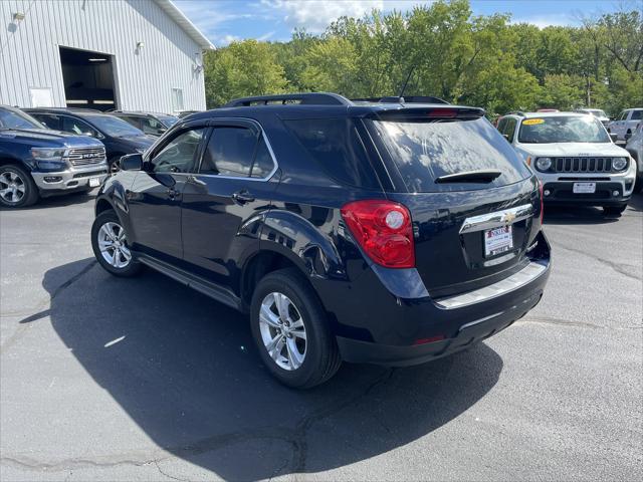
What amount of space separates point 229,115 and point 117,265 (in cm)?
252

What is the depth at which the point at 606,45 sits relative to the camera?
46.4 m

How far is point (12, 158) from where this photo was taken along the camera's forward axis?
9.41m

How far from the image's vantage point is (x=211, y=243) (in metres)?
3.94

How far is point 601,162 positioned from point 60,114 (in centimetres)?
1169

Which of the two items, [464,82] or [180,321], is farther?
[464,82]

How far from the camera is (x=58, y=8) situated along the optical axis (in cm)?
1802

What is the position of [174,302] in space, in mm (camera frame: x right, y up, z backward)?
(-1418, -595, -4922)

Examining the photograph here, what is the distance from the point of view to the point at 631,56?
45.9m

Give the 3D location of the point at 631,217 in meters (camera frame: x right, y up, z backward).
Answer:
(5.42, 0.41, -8.93)

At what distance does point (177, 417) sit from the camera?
3145 millimetres

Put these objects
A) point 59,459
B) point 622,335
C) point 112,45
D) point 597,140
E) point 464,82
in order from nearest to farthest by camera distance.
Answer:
point 59,459 < point 622,335 < point 597,140 < point 112,45 < point 464,82

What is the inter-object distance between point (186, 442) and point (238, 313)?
1868 mm

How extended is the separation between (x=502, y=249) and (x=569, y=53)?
2562 inches

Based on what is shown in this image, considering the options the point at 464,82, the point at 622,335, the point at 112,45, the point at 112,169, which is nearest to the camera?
the point at 622,335

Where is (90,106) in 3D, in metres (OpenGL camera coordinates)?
(-12.05, 7.01, -26.70)

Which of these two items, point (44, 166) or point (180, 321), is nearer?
point (180, 321)

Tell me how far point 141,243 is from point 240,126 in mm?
1812

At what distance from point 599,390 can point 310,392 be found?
1.92 meters

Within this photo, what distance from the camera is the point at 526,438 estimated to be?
2920 mm

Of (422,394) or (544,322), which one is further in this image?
(544,322)

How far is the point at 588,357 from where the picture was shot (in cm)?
384

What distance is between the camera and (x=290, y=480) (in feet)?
8.57
